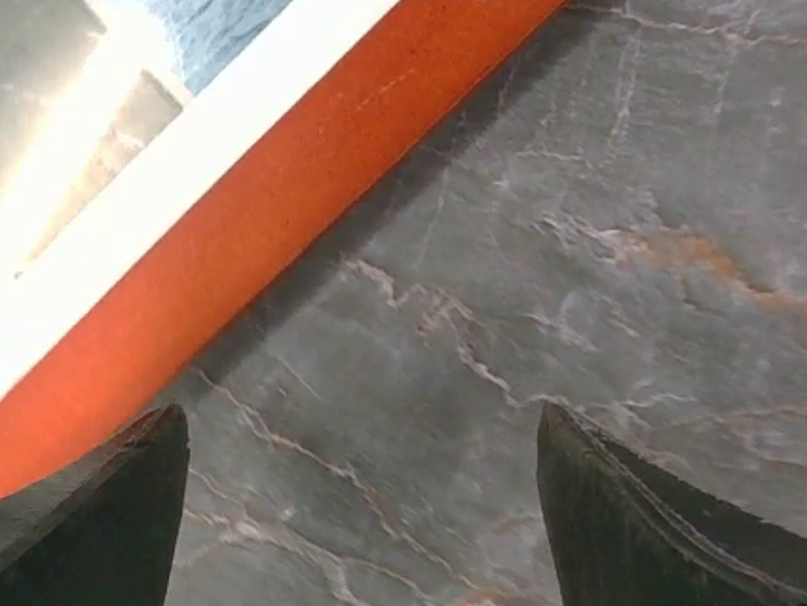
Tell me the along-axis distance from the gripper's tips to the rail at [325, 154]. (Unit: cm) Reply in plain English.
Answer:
4.4 centimeters forward.
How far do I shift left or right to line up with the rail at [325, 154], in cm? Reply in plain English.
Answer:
0.7 centimeters left to line up with the rail at [325, 154].
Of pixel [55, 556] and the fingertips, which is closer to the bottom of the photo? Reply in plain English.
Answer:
Pixel [55, 556] is nearer the bottom of the photo than the fingertips.
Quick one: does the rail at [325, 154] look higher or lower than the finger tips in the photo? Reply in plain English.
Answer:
In the photo, the rail at [325, 154] appears higher than the finger tips.
